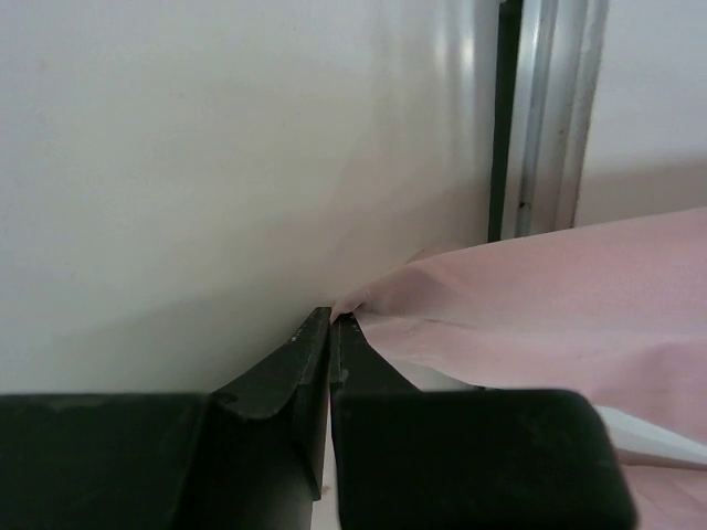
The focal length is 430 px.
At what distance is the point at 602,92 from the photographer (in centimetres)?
21.4

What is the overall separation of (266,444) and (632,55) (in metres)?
0.244

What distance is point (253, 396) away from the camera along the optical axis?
0.074 meters

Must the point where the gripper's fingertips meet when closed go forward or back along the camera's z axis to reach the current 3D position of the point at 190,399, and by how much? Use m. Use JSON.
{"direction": "back", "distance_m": 0.116}

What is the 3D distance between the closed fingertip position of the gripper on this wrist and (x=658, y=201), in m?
0.183

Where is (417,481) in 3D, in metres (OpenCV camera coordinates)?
(0.005, 0.014, 0.029)

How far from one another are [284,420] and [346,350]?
0.053 metres

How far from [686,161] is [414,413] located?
242mm

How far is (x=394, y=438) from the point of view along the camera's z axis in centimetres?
3.1

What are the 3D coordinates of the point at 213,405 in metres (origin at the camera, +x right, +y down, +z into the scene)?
(-0.011, 0.011, 0.035)

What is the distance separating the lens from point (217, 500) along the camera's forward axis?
0.119ft

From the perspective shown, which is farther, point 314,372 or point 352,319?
point 352,319

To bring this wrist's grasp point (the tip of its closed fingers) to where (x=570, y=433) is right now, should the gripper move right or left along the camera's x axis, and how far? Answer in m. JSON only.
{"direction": "right", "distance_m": 0.021}

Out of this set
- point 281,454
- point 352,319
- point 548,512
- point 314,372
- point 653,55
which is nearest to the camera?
point 548,512

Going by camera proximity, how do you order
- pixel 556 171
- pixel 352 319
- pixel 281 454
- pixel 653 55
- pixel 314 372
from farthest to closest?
pixel 556 171, pixel 653 55, pixel 352 319, pixel 314 372, pixel 281 454

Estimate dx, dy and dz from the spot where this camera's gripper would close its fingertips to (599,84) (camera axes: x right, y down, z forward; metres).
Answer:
(0.132, -0.110, 0.064)

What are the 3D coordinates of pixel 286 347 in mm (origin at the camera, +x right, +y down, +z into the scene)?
(-14, 18, 104)

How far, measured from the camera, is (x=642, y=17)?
196 mm

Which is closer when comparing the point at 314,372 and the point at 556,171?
the point at 314,372

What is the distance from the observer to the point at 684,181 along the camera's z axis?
207 millimetres

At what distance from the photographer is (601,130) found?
0.720ft

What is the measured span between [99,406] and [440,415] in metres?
0.026

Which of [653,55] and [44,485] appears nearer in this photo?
[44,485]

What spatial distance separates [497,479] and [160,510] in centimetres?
2.3

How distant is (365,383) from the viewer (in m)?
0.081

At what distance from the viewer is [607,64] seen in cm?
20.9
